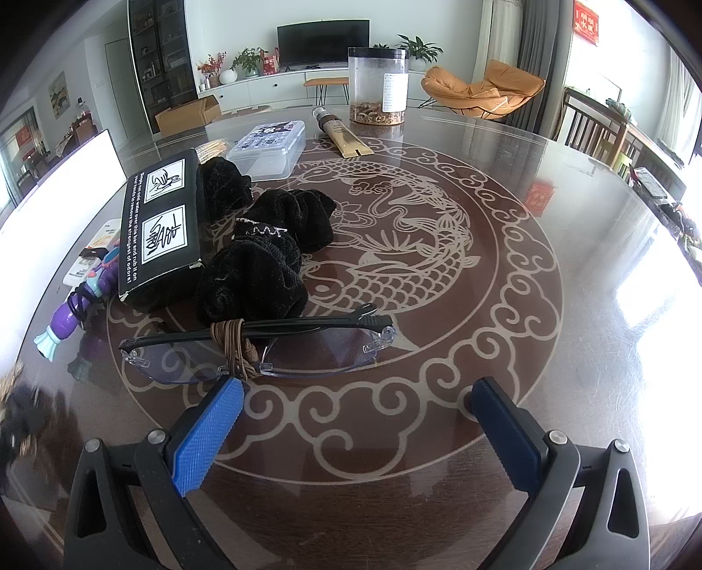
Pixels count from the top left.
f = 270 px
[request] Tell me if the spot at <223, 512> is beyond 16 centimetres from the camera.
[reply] no
